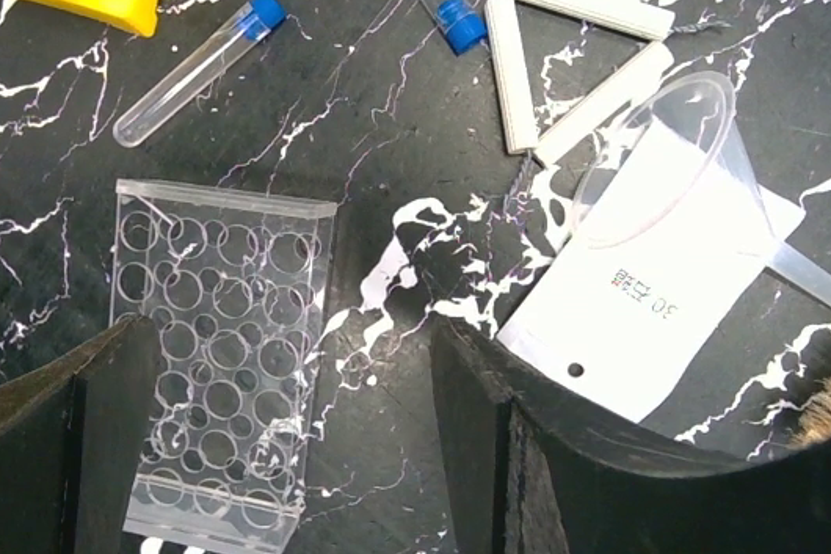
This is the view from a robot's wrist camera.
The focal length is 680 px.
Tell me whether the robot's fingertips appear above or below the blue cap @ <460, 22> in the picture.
Below.
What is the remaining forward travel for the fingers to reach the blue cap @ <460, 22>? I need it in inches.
5.1 inches.
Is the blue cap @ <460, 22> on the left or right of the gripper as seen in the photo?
Right.
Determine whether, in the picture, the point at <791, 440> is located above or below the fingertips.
Below.
